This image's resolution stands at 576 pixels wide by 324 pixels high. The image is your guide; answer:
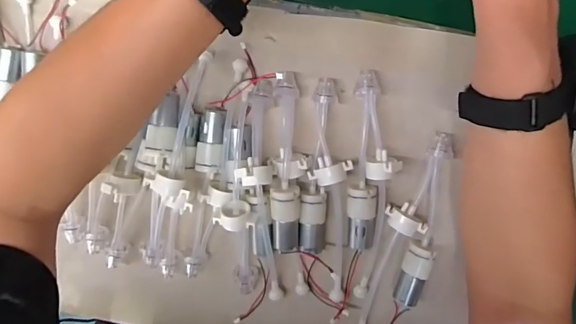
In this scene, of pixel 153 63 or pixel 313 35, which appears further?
pixel 313 35

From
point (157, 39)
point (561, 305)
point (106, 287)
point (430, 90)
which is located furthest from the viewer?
point (106, 287)

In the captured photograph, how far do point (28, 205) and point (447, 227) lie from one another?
34.9 cm

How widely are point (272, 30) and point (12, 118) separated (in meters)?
0.226

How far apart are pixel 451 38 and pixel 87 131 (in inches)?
12.09

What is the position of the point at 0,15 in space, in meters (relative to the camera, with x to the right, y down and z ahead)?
(-0.275, -0.140, 0.402)

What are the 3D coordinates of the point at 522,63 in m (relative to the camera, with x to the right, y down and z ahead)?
(0.151, -0.063, 0.271)

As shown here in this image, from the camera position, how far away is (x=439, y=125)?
0.385m

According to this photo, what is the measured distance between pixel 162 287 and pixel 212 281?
55 mm

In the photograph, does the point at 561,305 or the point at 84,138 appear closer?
the point at 84,138

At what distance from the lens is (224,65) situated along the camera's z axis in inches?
15.59

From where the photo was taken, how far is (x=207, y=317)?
0.424 m

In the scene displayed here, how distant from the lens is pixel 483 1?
0.879 feet

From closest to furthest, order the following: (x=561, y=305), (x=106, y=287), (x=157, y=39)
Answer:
1. (x=157, y=39)
2. (x=561, y=305)
3. (x=106, y=287)

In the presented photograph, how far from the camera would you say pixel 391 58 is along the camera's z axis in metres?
0.381

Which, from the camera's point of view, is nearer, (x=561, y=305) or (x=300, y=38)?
(x=561, y=305)

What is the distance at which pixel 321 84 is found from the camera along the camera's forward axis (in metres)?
0.380

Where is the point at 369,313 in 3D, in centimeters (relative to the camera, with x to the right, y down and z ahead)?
(8.1, 15.1, 41.8)

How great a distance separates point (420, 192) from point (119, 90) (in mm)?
270

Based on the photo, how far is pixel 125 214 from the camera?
40.7 centimetres

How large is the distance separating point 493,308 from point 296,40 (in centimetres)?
28.3

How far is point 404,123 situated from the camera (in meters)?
0.391

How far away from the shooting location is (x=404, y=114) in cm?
39.0
